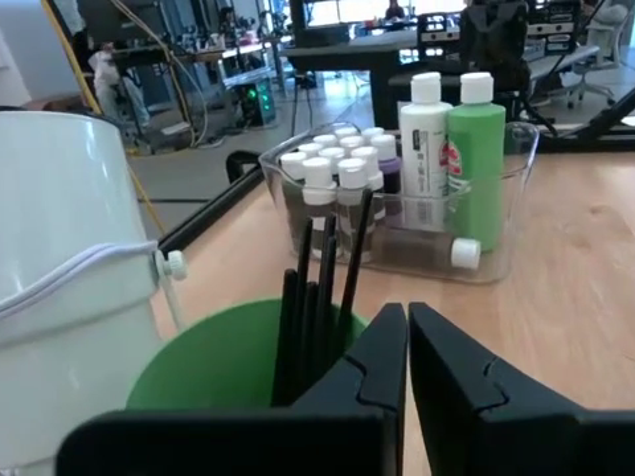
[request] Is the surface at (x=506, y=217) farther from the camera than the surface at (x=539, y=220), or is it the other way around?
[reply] surface at (x=539, y=220)
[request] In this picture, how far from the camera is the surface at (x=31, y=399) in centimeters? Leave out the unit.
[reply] 19.7
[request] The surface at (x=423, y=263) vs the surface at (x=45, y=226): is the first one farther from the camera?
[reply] Yes
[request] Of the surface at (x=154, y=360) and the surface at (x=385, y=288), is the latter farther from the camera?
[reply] Yes
